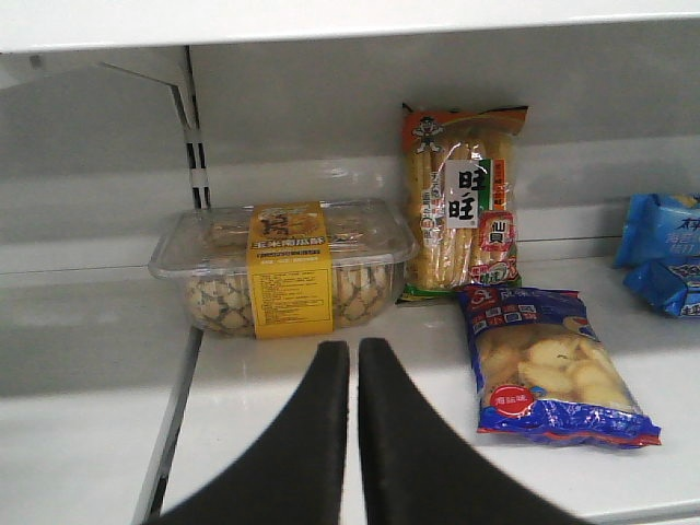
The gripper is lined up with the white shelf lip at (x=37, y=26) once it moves 11.1 cm to the left and 7.5 cm up.
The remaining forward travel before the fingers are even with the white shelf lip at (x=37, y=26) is 10.9 cm.
